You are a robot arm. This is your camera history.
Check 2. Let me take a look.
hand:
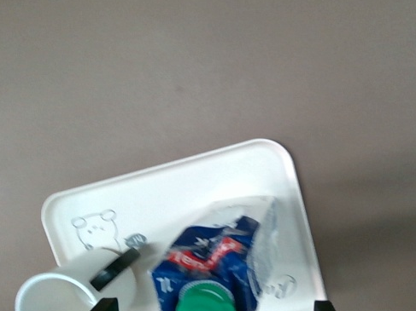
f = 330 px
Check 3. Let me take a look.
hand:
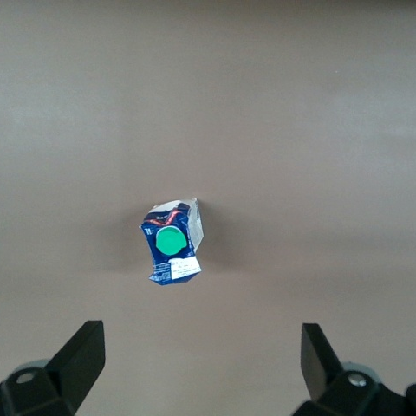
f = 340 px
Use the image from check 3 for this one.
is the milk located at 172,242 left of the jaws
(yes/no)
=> yes
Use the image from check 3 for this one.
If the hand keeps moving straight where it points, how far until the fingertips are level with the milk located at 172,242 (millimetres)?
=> 222
